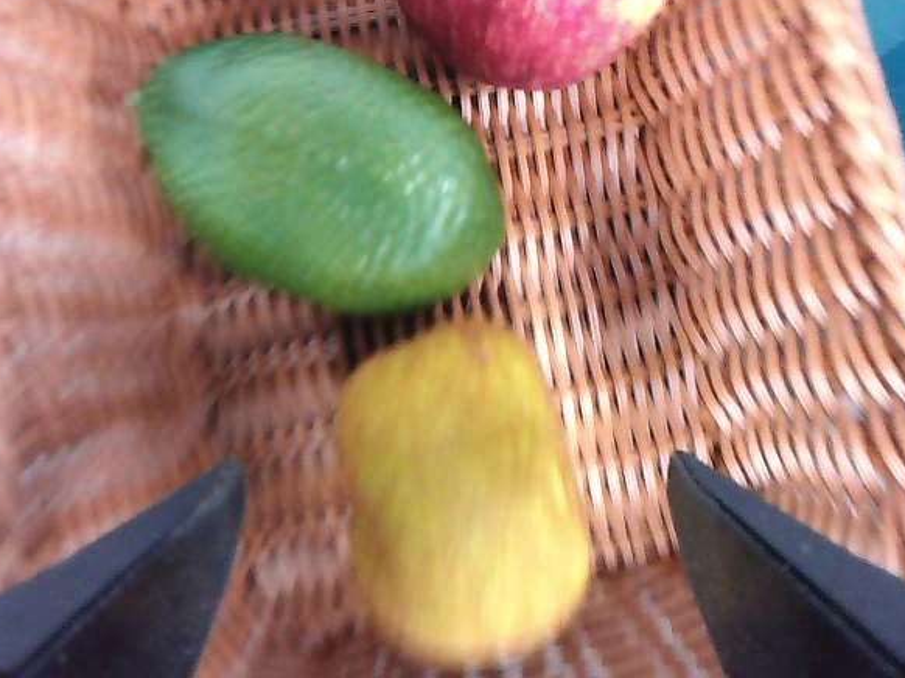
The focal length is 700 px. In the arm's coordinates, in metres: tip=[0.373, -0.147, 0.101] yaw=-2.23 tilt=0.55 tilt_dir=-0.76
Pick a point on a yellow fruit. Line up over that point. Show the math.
Yellow fruit: at (464, 507)
Spot straight below the gripper: (459, 470)
Error right in the picture ≈ 0.001 m
Error up in the picture ≈ -0.007 m
Picture right, in the arm's axes = (cos(yaw), sin(yaw)) = (cos(-2.23), sin(-2.23)) = (-0.612, -0.790)
Picture up, in the arm's axes = (-sin(yaw), cos(yaw)) = (0.790, -0.612)
Move = error right * picture right + error up * picture up = 0.001 * (-0.612, -0.790) + (-0.007) * (0.790, -0.612) = (-0.006, 0.003) m
New position = tip + move = (0.373, -0.147) + (-0.006, 0.003) = (0.367, -0.144) m
Length of the move = sqrt((-0.006)^2 + 0.003^2) = 0.007 m
Lined up before the move (within 0.02 m)? 0.007 < 0.02, so yes
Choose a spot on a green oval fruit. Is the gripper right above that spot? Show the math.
Green oval fruit: at (324, 174)
Spot straight below the gripper: (459, 470)
Error right in the picture ≈ -0.028 m
Error up in the picture ≈ 0.059 m
Picture right, in the arm's axes = (cos(yaw), sin(yaw)) = (cos(-2.23), sin(-2.23)) = (-0.612, -0.790)
Picture up, in the arm's axes = (-sin(yaw), cos(yaw)) = (0.790, -0.612)
Move = error right * picture right + error up * picture up = -0.028 * (-0.612, -0.790) + 0.059 * (0.790, -0.612) = (0.064, -0.014) m
New position = tip + move = (0.373, -0.147) + (0.064, -0.014) = (0.437, -0.161) m
Length of the move = sqrt(0.064^2 + (-0.014)^2) = 0.066 m
Lined up (within 0.02 m)? 0.066 >= 0.02, so no
